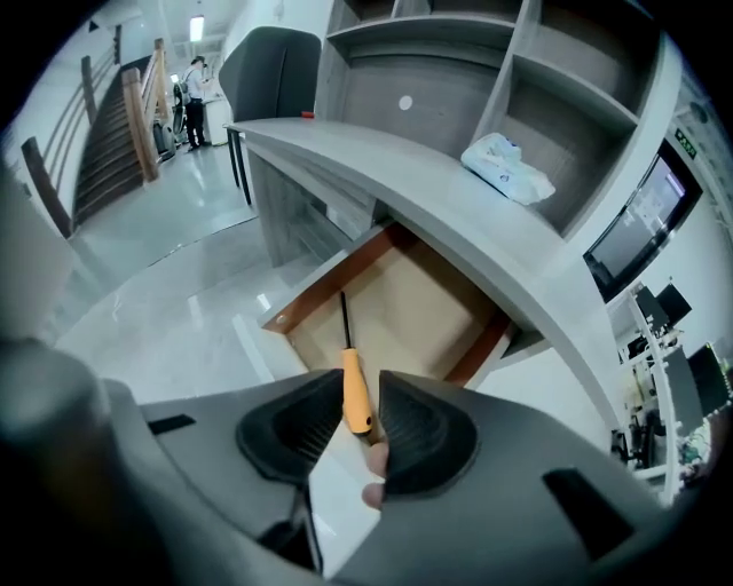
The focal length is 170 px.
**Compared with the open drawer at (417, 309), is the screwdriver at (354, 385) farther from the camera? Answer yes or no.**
No.

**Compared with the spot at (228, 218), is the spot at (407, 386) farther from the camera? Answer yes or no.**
No.

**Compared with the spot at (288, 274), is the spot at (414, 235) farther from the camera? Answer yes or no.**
No.

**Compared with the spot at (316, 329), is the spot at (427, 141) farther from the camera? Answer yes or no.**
Yes.

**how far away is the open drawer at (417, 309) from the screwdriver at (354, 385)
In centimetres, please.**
12.0 cm.

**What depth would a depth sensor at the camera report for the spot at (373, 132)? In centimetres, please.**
37.6 cm.

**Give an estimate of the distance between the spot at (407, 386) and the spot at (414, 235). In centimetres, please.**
23.3 cm.

